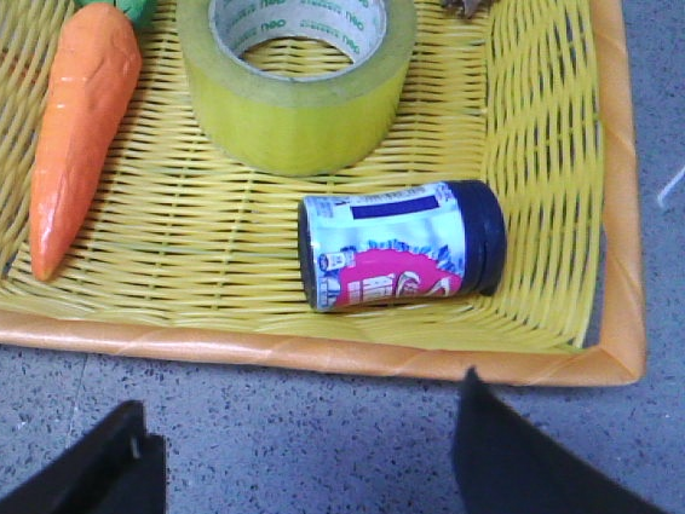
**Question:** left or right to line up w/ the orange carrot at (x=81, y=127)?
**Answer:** Left.

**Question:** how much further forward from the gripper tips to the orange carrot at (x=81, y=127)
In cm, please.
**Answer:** About 18.4 cm.

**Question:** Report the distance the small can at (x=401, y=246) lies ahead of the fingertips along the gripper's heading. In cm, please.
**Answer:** About 12.0 cm.

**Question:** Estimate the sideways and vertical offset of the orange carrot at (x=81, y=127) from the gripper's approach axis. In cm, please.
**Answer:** Left: 10.2 cm / up: 3.8 cm.

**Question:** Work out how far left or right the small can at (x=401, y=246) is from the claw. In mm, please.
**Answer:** Right: 37 mm.

